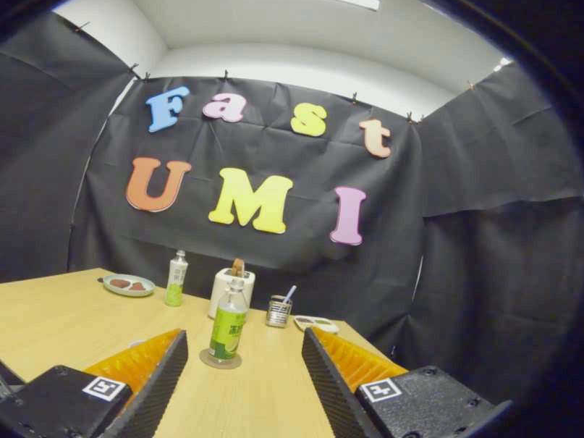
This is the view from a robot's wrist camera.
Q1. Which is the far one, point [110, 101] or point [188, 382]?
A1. point [110, 101]

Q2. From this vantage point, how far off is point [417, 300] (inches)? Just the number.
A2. 38.1

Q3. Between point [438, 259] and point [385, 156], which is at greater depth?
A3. point [385, 156]

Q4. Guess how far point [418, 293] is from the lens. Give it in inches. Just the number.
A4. 38.7

